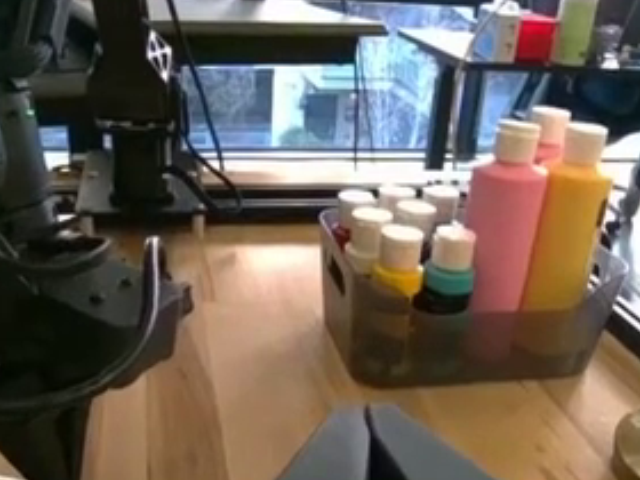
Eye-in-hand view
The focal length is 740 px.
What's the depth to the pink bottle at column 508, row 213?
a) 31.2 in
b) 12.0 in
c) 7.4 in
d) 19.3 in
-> d
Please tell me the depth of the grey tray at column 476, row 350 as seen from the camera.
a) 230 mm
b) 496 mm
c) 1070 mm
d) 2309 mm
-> b
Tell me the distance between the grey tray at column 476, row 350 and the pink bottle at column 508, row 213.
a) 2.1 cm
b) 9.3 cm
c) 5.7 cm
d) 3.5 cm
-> b
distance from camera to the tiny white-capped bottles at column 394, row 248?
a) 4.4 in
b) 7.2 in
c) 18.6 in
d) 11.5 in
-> c
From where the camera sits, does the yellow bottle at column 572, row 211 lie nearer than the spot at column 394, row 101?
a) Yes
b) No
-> a
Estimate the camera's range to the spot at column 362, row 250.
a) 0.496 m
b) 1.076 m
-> a
